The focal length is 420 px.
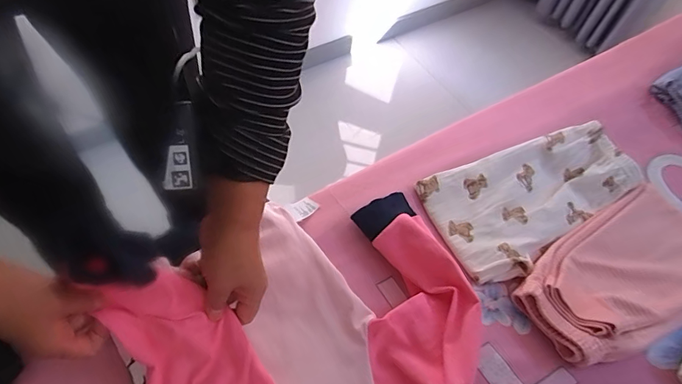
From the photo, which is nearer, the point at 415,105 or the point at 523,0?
the point at 523,0

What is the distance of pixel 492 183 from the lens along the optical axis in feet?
1.752

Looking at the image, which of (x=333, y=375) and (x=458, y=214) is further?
(x=458, y=214)

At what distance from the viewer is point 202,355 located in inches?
14.30

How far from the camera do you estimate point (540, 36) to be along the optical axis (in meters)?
1.438

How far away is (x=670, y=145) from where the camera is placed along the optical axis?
61.9cm

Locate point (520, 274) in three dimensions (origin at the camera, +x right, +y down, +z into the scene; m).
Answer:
(0.201, 0.094, 0.468)

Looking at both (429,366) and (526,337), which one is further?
(526,337)

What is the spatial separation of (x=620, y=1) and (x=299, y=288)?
4.469 ft

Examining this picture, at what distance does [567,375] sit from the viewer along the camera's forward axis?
41.9 cm

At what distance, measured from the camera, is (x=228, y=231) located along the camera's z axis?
1.147ft

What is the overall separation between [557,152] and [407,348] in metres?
0.338

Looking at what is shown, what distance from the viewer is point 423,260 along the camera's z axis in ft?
1.445

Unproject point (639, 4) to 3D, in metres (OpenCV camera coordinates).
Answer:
(0.835, -0.520, 1.246)

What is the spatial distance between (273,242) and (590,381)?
13.93 inches

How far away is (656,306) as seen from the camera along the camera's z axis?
1.469 feet

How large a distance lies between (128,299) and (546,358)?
1.359 ft

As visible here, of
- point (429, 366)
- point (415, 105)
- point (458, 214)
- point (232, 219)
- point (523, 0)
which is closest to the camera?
point (232, 219)

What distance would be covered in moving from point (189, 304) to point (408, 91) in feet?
4.813

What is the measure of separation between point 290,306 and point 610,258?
1.215 feet

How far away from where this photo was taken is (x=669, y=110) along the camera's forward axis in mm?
642

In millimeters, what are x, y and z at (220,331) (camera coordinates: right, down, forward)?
(-114, 132, 381)

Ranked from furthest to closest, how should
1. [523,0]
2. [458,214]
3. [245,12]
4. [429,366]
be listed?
1. [523,0]
2. [458,214]
3. [429,366]
4. [245,12]
